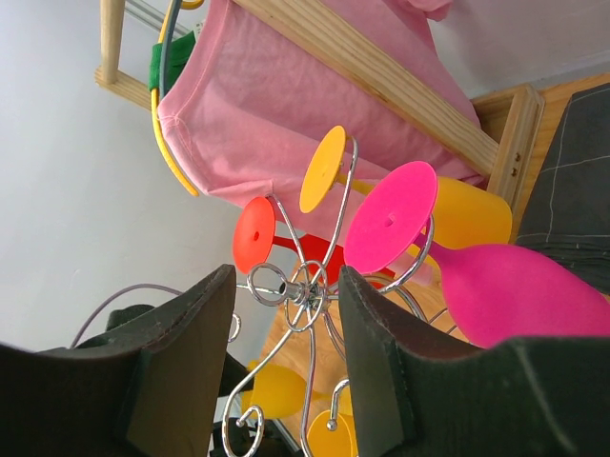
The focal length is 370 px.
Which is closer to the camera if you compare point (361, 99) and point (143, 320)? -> point (143, 320)
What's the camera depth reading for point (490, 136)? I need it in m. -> roughly 0.56 metres
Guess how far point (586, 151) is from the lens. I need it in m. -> roughly 0.44 metres
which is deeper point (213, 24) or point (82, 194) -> point (82, 194)
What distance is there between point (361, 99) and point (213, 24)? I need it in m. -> roughly 0.18 metres
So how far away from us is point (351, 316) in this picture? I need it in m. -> roughly 0.11 metres
